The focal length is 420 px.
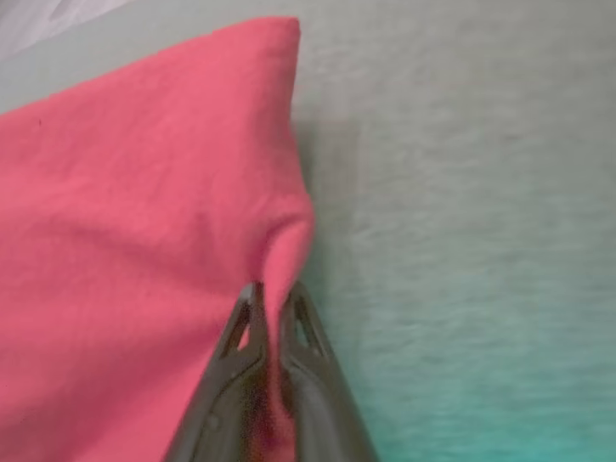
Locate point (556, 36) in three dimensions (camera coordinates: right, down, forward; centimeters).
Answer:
(7.1, -5.6, 13.0)

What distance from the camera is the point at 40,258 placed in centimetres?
12.1

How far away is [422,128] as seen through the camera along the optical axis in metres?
0.12

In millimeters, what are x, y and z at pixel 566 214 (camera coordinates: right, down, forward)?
(58, -4, 99)

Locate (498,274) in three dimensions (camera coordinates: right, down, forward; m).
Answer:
(0.042, 0.010, 0.096)

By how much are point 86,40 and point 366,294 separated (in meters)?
0.26

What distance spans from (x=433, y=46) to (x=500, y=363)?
0.10m

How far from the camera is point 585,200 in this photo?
10.0 centimetres

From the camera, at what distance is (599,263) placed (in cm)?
9.3

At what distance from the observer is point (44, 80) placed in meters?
0.25

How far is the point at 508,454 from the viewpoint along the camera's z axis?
0.08 metres

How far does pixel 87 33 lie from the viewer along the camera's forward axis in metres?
0.27

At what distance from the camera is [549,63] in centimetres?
12.5

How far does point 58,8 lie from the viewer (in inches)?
60.17
